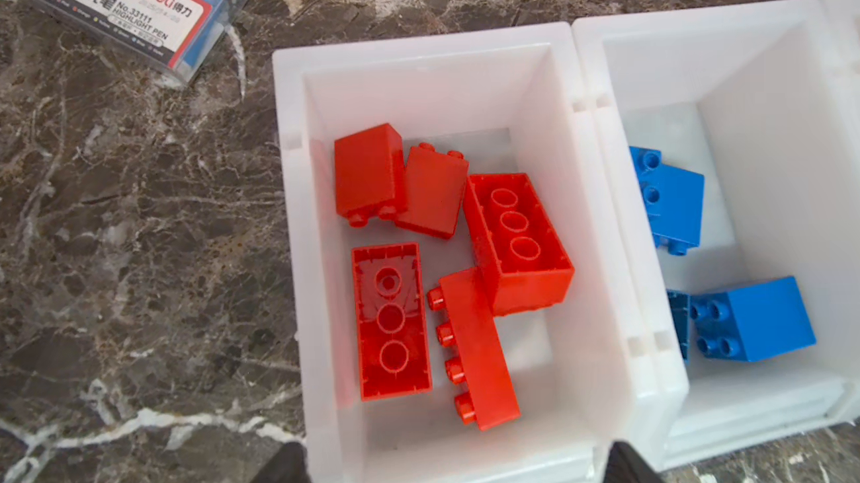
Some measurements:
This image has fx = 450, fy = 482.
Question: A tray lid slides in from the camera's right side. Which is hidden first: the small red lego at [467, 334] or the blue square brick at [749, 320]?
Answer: the blue square brick

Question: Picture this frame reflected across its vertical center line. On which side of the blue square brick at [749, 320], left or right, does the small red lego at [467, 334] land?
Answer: right

